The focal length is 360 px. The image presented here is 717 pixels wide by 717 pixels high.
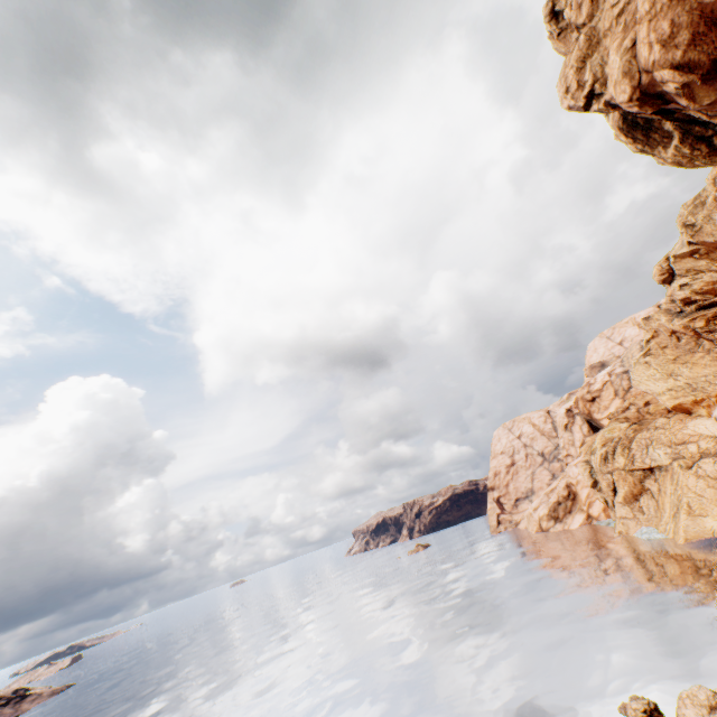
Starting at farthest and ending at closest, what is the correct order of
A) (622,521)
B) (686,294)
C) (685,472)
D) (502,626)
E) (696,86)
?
(622,521) → (685,472) → (686,294) → (502,626) → (696,86)

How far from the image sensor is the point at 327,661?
46.4 metres

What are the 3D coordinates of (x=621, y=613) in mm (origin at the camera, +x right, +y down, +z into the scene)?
(23393, 22694, 31922)

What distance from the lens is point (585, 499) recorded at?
7219cm

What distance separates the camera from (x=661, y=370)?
56.2 meters

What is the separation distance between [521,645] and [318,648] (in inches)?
1331

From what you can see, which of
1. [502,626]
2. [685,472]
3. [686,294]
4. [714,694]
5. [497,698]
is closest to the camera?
[714,694]

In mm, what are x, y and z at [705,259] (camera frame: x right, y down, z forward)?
(38808, -11097, 40125)

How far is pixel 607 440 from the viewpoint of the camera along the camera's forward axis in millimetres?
63188

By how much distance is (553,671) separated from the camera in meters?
27.0

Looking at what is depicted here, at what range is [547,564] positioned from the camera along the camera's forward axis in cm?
5394

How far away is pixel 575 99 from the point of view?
1698cm

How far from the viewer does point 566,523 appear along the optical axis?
73375 mm

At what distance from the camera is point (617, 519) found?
5597 cm

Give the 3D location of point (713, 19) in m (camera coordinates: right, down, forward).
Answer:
(10.35, -9.90, 10.47)

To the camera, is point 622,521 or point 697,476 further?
point 622,521

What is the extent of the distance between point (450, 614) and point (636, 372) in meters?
49.2

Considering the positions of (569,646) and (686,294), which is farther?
(686,294)

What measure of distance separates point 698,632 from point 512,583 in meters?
28.3

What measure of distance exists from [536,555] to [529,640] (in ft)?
106

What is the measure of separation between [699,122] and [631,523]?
193 ft

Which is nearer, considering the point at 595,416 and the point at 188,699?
the point at 188,699

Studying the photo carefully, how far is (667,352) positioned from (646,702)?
51.1 m
